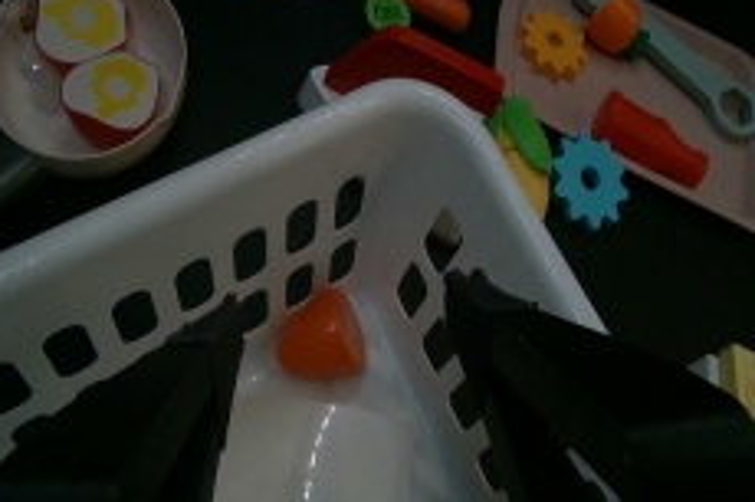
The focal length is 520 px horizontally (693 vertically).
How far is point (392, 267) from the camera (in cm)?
27.4
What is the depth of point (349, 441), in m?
0.266
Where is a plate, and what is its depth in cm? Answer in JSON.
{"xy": [24, 96], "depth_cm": 30.8}
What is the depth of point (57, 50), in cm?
29.7
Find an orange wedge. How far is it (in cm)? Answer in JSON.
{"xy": [320, 336], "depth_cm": 26.3}
